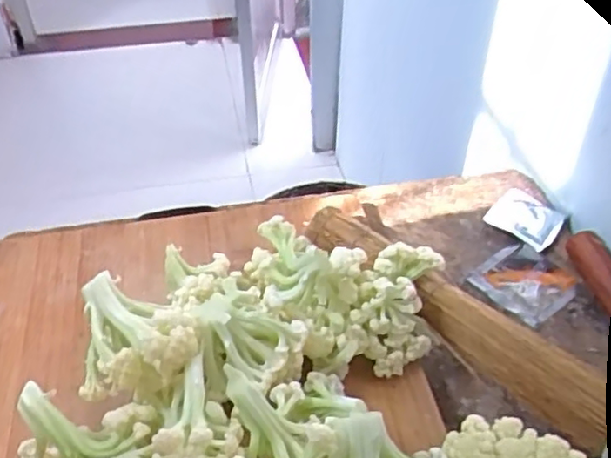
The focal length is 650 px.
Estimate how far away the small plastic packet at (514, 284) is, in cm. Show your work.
Edges: (489, 257), (563, 308)
Real size ≈ 8.3 cm
Apparent size = sqrt((563 - 489)^2 + (308 - 257)^2) = 90 px
Depth = focal length * real size / apparent size = 650 * 8.3 / 90 = 59.9 cm
